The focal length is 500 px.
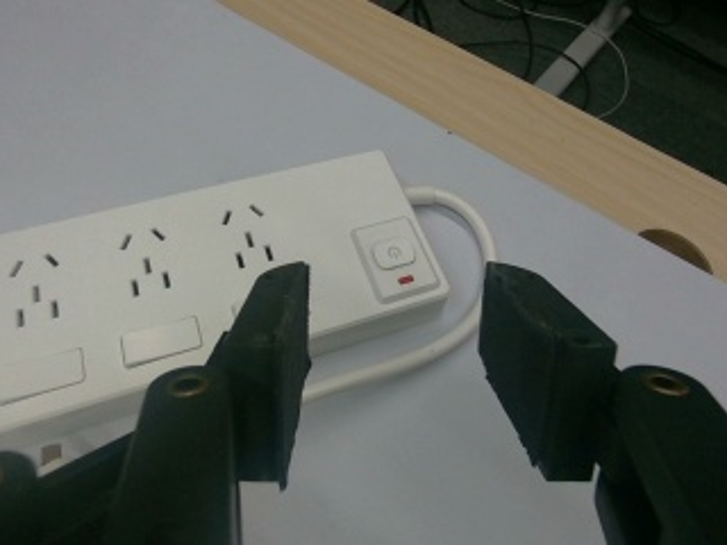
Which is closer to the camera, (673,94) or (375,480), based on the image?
(375,480)

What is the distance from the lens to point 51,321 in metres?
0.191

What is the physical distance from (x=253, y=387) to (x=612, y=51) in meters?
1.584

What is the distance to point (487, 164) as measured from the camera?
28.5cm

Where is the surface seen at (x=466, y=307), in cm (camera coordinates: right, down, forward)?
(4.9, 1.7, 23.8)

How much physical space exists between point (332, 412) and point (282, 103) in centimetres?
18.6

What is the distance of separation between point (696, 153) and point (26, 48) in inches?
53.38

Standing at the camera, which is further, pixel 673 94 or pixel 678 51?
pixel 678 51

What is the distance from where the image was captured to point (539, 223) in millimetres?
266

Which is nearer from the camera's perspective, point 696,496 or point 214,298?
point 696,496

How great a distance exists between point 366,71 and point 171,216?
191 mm

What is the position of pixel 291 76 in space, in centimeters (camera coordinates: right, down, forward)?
(-4.5, -12.3, 30.7)

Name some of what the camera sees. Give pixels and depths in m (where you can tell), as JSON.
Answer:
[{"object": "cable", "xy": [475, 221]}, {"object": "strip", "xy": [153, 298], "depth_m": 0.199}, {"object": "switch", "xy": [389, 255], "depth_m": 0.218}]

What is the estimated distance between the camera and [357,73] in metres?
0.340

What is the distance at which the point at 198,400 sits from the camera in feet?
0.223

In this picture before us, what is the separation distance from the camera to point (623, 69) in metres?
1.323

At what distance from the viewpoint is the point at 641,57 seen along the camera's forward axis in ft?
4.434

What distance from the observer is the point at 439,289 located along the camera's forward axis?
21.4 cm
